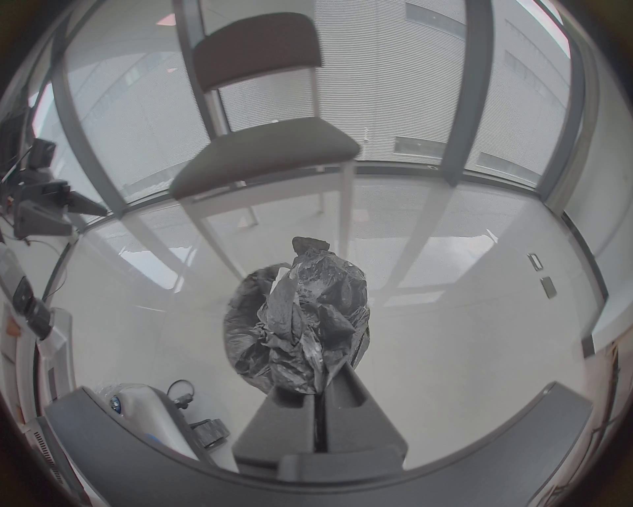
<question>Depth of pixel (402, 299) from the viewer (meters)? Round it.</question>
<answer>0.54m</answer>
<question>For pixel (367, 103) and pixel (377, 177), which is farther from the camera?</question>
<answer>pixel (377, 177)</answer>
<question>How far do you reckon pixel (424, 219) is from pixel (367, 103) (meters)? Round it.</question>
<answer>0.72m</answer>
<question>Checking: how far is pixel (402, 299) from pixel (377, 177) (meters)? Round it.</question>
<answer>0.82m</answer>
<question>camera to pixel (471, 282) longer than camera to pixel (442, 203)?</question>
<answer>no</answer>
